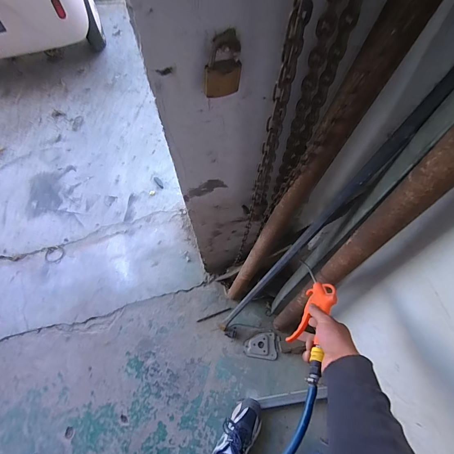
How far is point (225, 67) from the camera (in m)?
0.36
